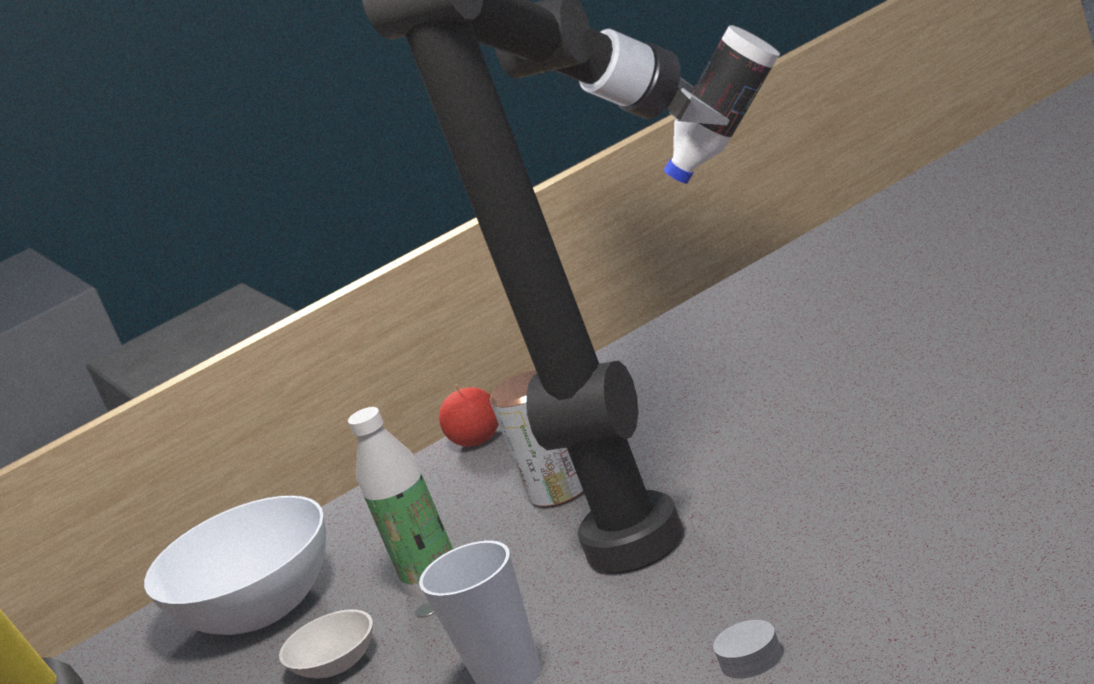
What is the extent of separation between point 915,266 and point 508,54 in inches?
19.84

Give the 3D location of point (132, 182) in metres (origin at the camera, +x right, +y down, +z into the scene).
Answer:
(-0.958, -0.369, 5.155)

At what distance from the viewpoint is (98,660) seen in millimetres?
2228

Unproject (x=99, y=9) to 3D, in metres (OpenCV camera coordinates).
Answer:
(-1.011, -0.750, 5.032)

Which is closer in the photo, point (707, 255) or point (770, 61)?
point (770, 61)

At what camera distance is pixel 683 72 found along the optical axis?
18.521 feet

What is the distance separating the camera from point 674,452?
220.1cm

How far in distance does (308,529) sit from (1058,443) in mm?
748

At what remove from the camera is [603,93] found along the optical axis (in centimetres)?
231.5

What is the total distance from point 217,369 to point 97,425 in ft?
0.496

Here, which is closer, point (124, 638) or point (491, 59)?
point (124, 638)

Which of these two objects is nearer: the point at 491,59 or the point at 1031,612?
the point at 1031,612

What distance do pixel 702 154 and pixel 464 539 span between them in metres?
0.512

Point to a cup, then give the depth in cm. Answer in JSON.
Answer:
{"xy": [483, 612], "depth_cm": 185.7}

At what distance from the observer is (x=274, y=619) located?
214.9cm

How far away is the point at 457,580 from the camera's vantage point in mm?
1922

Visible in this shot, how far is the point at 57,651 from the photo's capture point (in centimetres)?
254.5

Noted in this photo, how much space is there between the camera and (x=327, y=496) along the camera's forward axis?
2664mm
